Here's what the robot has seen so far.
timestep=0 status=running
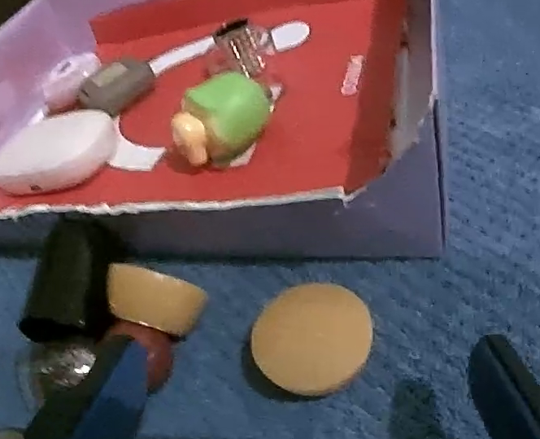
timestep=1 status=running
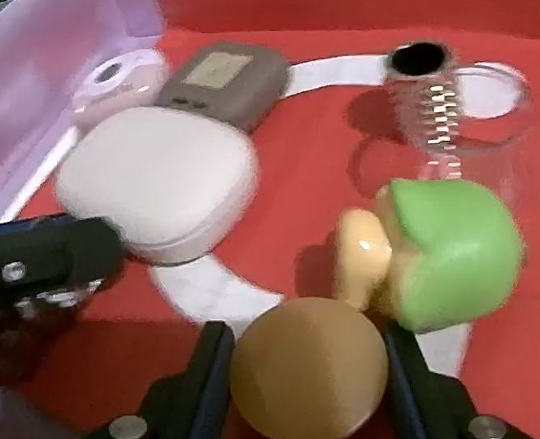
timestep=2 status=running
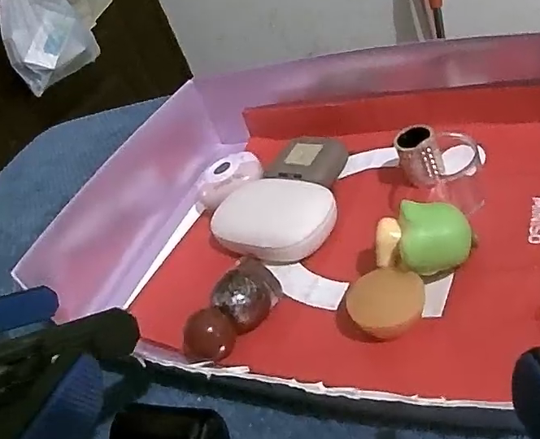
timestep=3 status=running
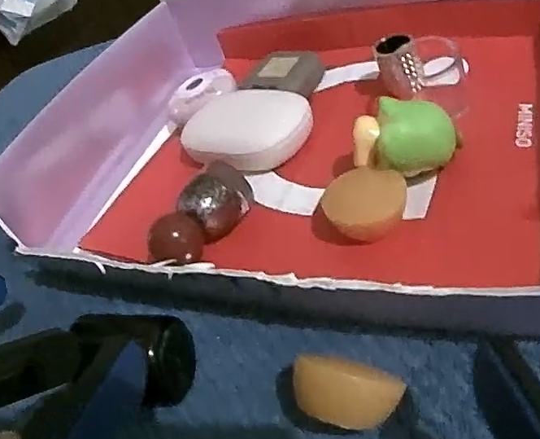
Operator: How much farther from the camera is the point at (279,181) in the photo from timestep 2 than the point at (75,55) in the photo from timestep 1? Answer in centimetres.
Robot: 5.9
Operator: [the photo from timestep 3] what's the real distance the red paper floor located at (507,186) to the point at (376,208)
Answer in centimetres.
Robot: 6.2
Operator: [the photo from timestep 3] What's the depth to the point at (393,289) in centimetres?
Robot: 14.8
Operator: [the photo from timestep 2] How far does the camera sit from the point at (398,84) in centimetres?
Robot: 32.9
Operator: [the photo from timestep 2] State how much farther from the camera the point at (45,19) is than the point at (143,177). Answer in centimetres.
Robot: 52.9
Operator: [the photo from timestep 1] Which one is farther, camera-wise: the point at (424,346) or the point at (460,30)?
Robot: point at (460,30)
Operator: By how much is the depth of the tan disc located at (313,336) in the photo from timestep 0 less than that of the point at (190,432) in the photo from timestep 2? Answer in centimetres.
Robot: 4.2
